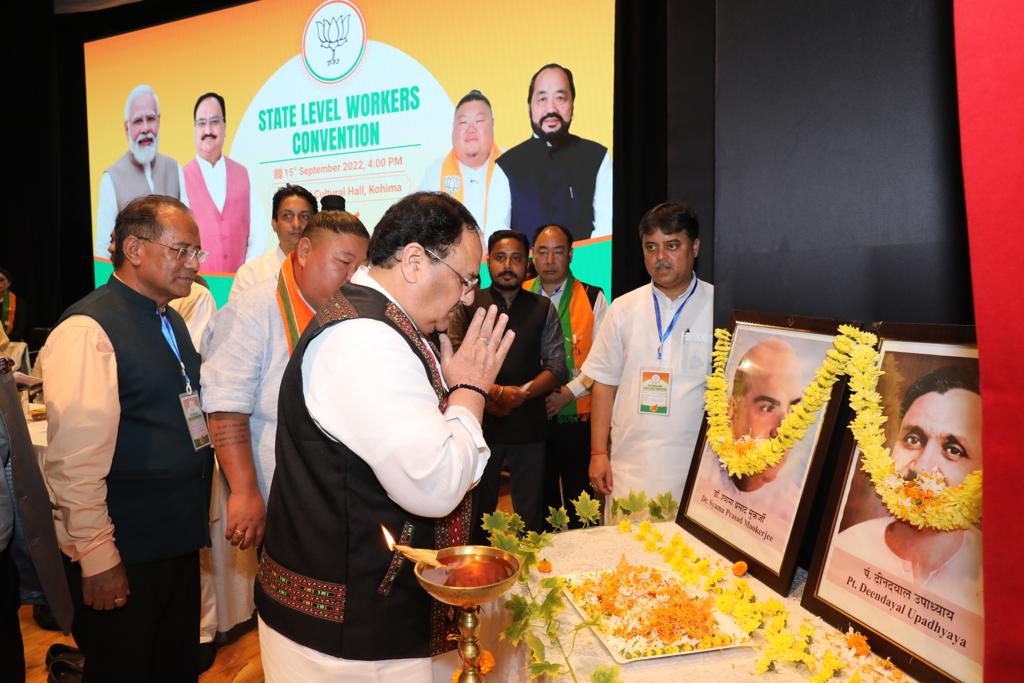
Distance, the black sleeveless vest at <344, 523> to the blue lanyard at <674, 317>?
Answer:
roughly 147 centimetres
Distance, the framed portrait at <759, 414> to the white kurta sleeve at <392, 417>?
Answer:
roughly 78 centimetres
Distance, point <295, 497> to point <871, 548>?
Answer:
roughly 99 centimetres
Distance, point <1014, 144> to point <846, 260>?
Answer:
roughly 72 centimetres
